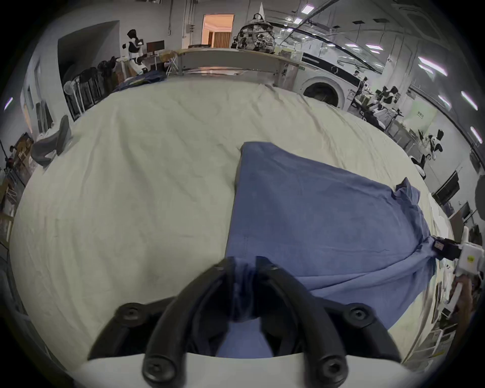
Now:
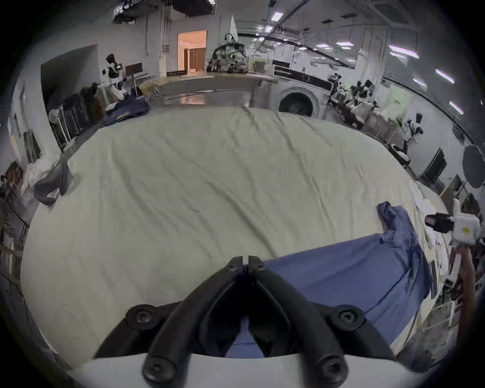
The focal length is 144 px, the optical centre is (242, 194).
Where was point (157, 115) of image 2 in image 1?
[174, 82]
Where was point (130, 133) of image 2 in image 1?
[141, 96]
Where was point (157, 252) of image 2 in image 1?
[136, 221]
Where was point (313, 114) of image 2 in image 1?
[338, 107]
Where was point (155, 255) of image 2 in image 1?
[134, 224]
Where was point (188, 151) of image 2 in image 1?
[201, 112]
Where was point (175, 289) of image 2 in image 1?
[150, 275]
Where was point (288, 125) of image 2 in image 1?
[315, 108]
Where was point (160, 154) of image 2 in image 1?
[168, 114]
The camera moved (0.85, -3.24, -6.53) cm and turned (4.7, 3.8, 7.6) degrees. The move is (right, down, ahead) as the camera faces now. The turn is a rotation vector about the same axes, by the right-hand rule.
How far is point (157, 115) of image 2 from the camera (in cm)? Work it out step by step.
Match in image 1: (174, 82)
Lens distortion: too large to triangulate
Depth by eye ≈ 53.8 cm
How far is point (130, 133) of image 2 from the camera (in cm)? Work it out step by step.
Match in image 1: (141, 96)
Lens distortion: too large to triangulate
Depth by eye ≈ 41.2 cm
